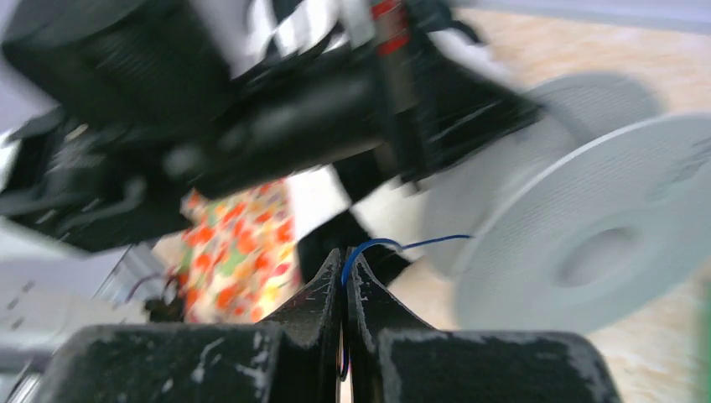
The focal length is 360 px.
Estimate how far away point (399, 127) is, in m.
0.174
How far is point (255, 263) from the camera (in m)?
0.554
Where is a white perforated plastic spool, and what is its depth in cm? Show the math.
Position in the image: (596, 101)
Opposite edges: (423, 214), (631, 78)
Size in the image = √((631 − 423)² + (214 − 78)²) = 249 px
True size ≈ 15.4 cm
Depth = focal length × true size ÷ size in the image = 360 × 15.4 ÷ 249 = 22.3 cm
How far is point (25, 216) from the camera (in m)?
0.171
